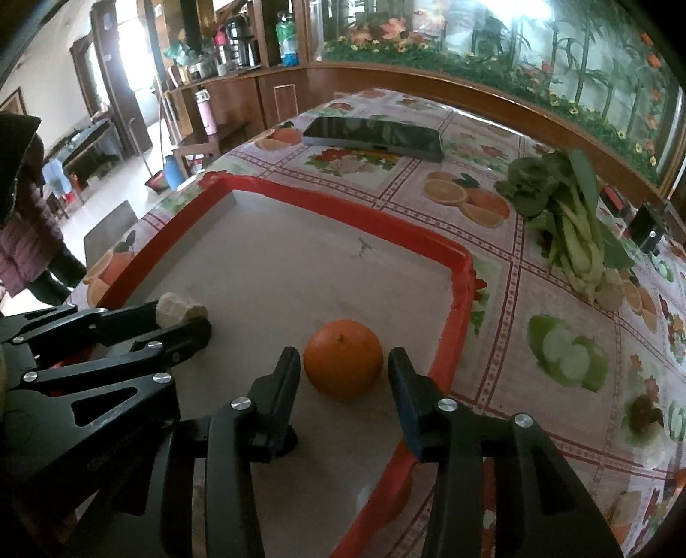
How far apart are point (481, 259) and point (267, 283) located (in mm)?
149

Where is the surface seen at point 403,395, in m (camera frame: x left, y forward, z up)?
(-0.022, 0.087, -0.039)

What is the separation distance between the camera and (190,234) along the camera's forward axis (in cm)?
18.2

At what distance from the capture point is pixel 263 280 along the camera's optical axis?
6.42 inches

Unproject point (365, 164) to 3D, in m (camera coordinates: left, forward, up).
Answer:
(-0.025, 0.245, 0.122)

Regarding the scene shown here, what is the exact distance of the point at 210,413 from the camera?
0.115m

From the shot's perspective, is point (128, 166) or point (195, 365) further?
point (128, 166)

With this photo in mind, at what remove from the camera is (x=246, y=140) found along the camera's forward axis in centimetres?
115.5

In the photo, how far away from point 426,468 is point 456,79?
1150mm

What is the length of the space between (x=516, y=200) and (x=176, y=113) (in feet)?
6.827

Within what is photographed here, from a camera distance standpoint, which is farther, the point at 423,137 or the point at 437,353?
the point at 423,137

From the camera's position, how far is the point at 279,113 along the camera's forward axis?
42.63 inches

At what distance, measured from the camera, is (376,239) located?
16.9cm

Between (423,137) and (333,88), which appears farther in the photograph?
(333,88)

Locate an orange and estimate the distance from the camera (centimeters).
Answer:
(343, 359), 10.4 centimeters

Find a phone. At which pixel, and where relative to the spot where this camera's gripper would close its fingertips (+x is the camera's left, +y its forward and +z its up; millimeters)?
(374, 137), offset (-37, 135, 204)

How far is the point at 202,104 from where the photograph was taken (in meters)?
0.887

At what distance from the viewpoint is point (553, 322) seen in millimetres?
138
